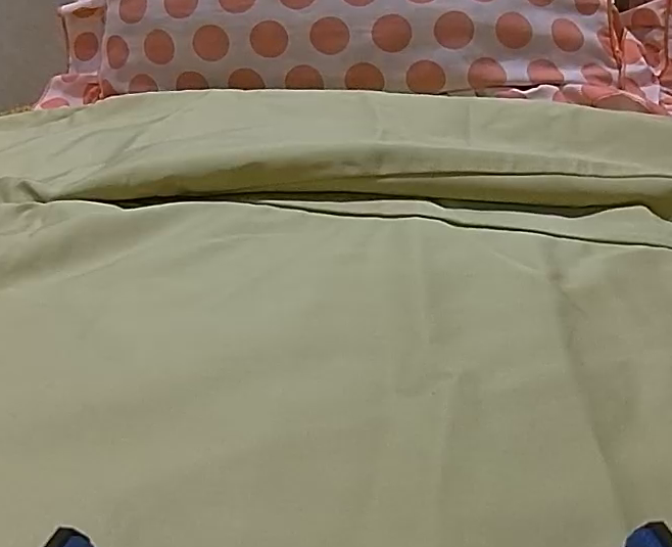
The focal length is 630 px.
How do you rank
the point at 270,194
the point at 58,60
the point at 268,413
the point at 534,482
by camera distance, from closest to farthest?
the point at 534,482
the point at 268,413
the point at 270,194
the point at 58,60

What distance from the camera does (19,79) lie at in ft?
2.029

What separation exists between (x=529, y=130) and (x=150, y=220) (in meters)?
0.186

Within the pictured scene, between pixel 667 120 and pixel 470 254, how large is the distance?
20.4 centimetres

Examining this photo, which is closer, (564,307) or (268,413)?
(268,413)

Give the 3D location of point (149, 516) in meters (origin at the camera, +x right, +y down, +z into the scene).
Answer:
(-0.039, 0.049, 0.118)

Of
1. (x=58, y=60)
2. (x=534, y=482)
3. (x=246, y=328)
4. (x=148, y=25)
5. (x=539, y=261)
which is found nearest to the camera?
(x=534, y=482)

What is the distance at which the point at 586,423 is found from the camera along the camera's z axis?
0.135m

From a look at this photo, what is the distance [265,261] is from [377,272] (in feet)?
0.128

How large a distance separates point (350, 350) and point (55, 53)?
0.597 metres

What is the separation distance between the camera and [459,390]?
0.494 feet

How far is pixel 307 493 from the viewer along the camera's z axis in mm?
124

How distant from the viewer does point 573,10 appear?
1.428 ft

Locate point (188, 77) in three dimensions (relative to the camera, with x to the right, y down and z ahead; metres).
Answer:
(-0.115, -0.156, 0.469)

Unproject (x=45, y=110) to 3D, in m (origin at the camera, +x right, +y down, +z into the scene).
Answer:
(-0.238, -0.140, 0.468)

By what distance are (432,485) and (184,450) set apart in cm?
5.6

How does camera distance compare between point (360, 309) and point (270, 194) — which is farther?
point (270, 194)

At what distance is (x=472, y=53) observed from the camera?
1.429ft

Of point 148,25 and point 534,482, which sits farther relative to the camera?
point 148,25

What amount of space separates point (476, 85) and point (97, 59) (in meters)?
0.338

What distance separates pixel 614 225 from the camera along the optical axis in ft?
0.773

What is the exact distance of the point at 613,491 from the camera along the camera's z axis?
0.116 metres

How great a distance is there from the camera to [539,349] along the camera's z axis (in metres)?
0.162
